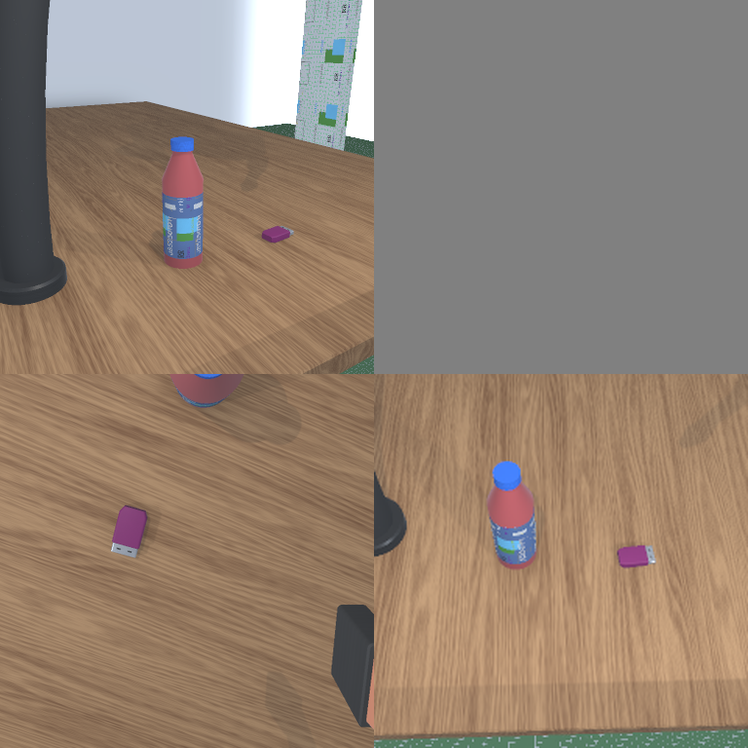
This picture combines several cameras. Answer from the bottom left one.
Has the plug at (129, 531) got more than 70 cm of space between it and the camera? no
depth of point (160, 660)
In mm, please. around 537 mm
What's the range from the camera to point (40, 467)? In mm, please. around 485 mm
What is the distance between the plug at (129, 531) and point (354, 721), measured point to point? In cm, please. around 32.8 cm
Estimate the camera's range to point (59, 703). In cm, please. around 55.3 cm
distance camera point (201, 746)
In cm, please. around 56.5 cm
